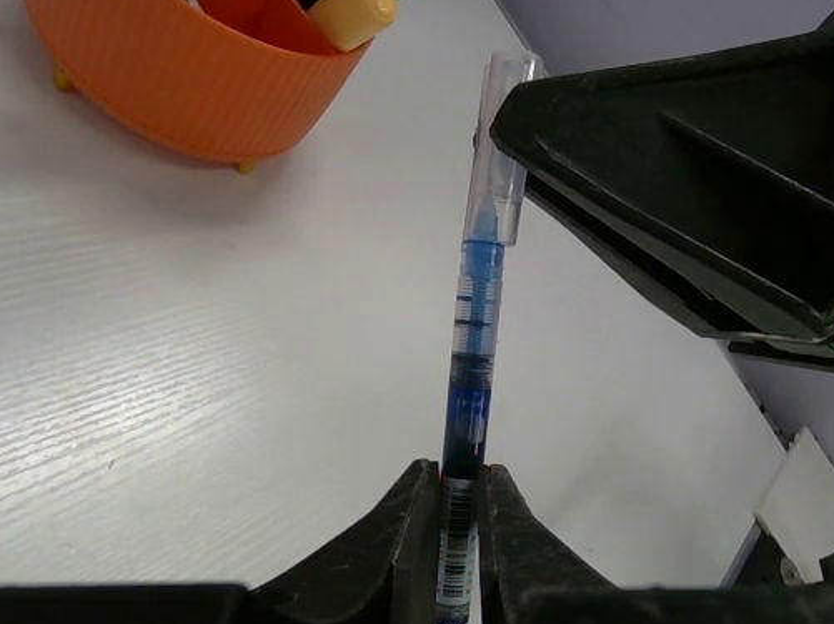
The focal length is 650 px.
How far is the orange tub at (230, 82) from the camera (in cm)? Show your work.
True size ≈ 13.3 cm
Edge pixels: (55, 83), (343, 83)
Apparent size = 343 - 55 = 288 px
Distance = focal length × true size / apparent size = 650 × 13.3 / 288 = 30.0 cm
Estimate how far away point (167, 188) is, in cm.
32.4
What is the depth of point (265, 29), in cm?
30.7
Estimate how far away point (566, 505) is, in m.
0.415
